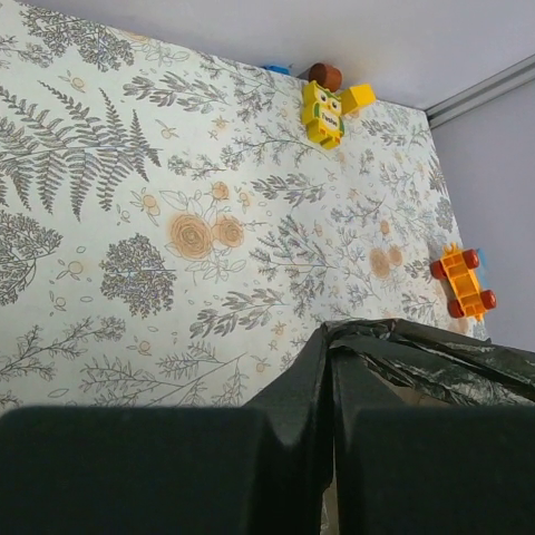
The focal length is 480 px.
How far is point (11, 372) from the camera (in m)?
0.28
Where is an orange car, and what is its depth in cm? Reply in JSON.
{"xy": [465, 280], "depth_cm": 67.5}
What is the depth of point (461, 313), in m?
0.69
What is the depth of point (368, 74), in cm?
62.8
